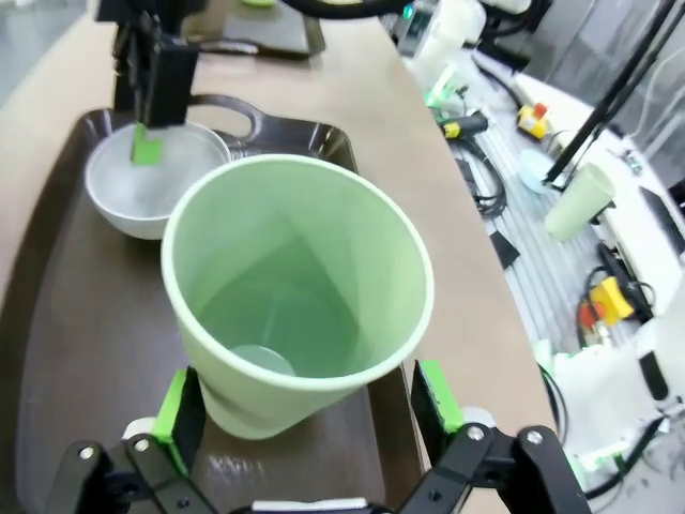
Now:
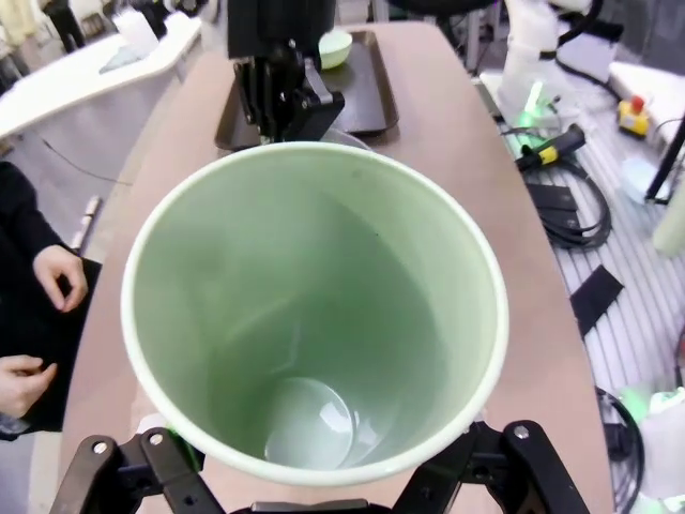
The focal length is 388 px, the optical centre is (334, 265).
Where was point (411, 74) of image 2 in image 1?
[337, 26]
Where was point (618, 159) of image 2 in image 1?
[514, 152]
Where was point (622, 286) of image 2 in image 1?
[518, 253]
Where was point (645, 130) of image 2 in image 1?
[543, 134]
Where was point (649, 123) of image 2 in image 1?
[547, 129]
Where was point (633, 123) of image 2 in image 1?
[532, 126]
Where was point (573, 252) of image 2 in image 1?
hidden
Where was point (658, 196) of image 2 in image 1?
[555, 184]
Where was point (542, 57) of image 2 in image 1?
[463, 45]
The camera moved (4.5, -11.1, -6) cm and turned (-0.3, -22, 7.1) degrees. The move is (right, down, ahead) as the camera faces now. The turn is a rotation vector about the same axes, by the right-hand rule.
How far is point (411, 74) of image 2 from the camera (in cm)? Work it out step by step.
Match in image 1: (337, 26)
Lens distortion: too large to triangulate
Estimated depth ≈ 66.8 cm
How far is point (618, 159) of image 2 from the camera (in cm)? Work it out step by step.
Match in image 1: (514, 152)
Lens distortion: too large to triangulate
Estimated depth ≈ 69.1 cm
